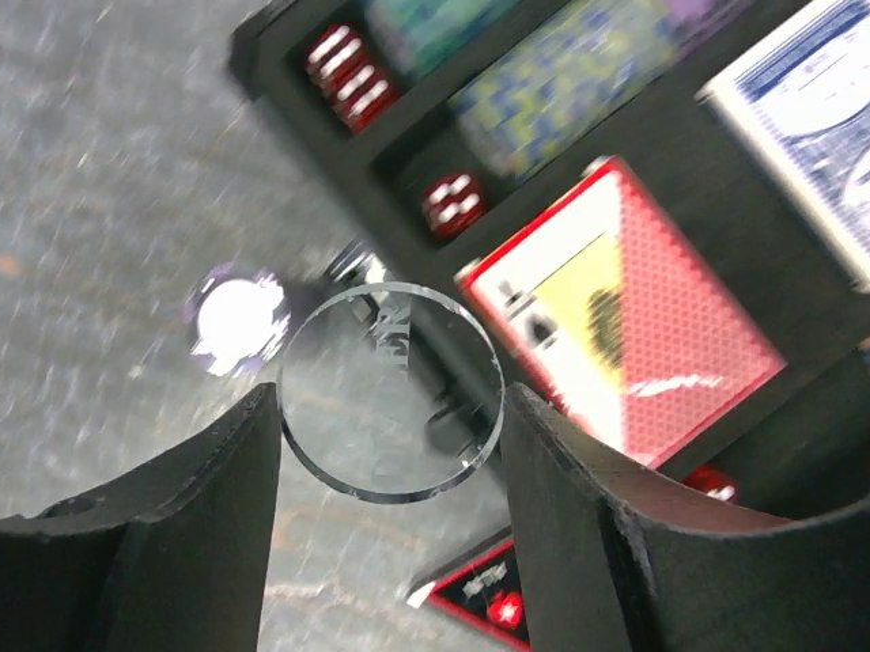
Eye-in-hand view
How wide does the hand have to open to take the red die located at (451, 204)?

0.022 m.

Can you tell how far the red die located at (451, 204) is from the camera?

0.210 m.

